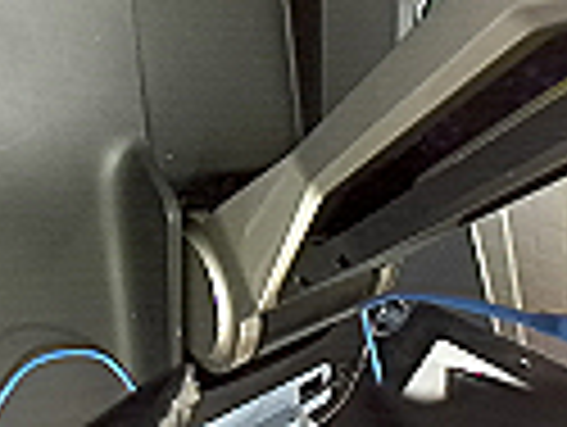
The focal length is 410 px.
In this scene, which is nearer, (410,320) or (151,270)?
(151,270)

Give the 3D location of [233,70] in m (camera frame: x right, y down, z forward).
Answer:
(-0.048, -0.136, 0.387)

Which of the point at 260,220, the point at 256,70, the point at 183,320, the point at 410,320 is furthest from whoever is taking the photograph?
the point at 410,320

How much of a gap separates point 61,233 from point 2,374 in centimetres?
10.3

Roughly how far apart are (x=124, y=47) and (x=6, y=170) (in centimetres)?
11.9

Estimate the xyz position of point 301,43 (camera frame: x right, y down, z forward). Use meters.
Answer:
(0.018, -0.176, 0.429)

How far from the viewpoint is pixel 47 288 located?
26.9 cm

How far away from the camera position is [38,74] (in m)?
0.251

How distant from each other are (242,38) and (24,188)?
24.5 cm

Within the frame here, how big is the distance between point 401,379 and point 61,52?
95.0cm

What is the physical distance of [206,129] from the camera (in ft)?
1.221

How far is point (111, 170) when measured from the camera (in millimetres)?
289

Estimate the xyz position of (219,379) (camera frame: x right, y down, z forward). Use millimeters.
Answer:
(-58, 150, 360)

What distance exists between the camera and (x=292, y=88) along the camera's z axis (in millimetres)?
435

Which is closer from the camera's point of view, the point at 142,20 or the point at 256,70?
the point at 142,20

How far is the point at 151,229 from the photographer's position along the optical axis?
0.287 meters

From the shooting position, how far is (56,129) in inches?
10.31

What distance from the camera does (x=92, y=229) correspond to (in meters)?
0.286

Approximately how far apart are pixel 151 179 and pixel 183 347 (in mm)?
137

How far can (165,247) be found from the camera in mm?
284

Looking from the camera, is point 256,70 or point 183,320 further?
point 256,70

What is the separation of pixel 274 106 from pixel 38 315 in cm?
28.8

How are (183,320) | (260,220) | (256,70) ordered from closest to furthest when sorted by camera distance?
(260,220)
(183,320)
(256,70)
